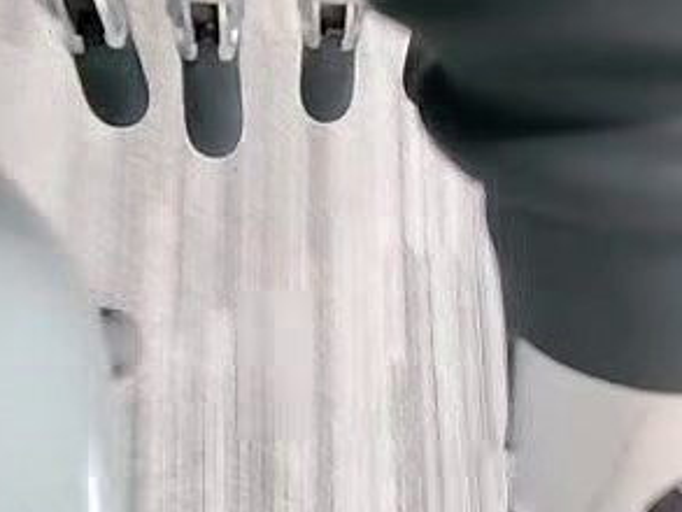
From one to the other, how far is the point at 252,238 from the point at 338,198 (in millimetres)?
121

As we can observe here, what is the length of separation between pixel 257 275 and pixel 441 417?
27.7 centimetres

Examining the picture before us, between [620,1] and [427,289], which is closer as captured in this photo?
[620,1]

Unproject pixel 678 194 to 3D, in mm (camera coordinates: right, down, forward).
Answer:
(26, -5, 54)

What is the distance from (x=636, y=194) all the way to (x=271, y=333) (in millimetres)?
648

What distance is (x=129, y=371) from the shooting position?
0.60 metres

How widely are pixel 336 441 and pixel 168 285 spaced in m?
0.23

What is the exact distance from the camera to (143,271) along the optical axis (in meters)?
0.63

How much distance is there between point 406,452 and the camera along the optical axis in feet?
2.49

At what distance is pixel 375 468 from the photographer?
0.73 m

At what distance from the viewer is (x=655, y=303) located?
0.07 m

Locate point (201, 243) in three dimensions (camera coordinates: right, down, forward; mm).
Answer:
(-133, -12, 664)

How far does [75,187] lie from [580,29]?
1.989 ft

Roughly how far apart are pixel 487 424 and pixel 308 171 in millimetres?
369

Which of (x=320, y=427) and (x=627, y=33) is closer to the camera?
(x=627, y=33)

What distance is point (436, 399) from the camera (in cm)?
79.7

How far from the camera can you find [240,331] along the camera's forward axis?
2.205 feet

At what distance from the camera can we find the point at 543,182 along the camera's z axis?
0.06 metres

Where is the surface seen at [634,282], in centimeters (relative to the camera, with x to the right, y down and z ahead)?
(2.7, 0.2, 6.4)

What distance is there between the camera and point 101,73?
16.1 centimetres

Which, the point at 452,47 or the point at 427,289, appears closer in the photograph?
the point at 452,47
